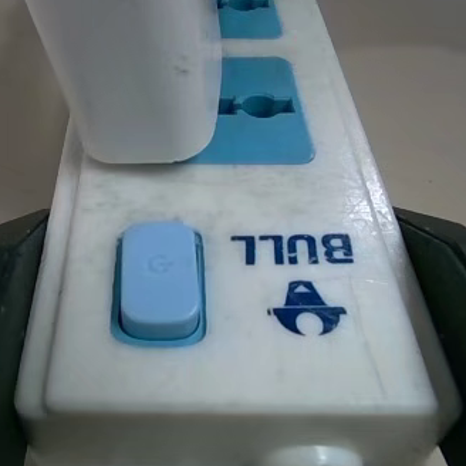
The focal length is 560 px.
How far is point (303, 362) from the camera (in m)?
0.074
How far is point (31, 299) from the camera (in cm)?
8.4
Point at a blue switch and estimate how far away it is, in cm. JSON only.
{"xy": [158, 303], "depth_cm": 7.7}
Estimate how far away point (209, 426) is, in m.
0.072
